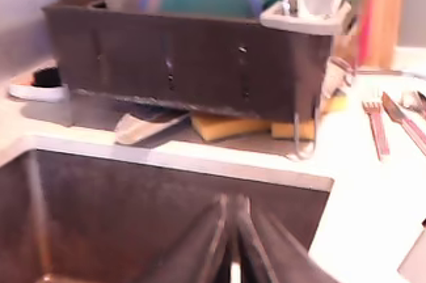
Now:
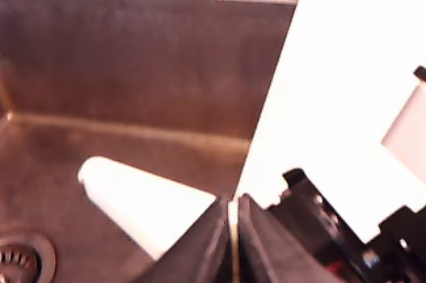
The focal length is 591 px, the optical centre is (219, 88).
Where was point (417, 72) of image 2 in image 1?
[424, 222]
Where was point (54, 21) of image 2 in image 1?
[107, 189]
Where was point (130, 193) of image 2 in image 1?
out of view
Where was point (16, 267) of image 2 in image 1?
out of view
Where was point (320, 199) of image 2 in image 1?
out of view
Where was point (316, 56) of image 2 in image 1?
[347, 238]
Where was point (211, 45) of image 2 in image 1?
hidden
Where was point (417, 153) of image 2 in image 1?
out of view
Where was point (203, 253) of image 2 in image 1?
on the gripper
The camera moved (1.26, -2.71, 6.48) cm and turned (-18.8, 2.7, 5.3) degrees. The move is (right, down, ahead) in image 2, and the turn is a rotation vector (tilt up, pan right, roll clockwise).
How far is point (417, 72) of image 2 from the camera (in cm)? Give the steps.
Match in image 1: (424, 222)
Lens distortion: small
Corrected for the turn = (424, 222) rotated by (18.8, -2.7, -5.3) degrees = (393, 8)
Shift in y = 8 - 72 = -64 px
Pixels from centre = 8 - 88 = -80 px
Depth = (focal length * move down - pixels from centre * move ahead) / shift = (591 * (-2.71) - (-80) * 6.48) / (-64) = (-1601.61 - (-518.4)) / (-64) = -1083.21 / (-64) = 16.9 cm
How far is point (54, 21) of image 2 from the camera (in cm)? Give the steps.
Match in image 1: (107, 189)
Lens distortion: small
Corrected for the turn = (107, 189) rotated by (18.8, -2.7, -5.3) degrees = (79, 5)
Shift in x = 79 - 54 = 25 px
Pixels from centre = 79 - 219 = -140 px
Depth = (focal length * move right - pixels from centre * move ahead) / shift = (591 * 1.26 - (-140) * 6.48) / 25 = (744.66 - (-907.2)) / 25 = 1651.86 / 25 = 66.1 cm
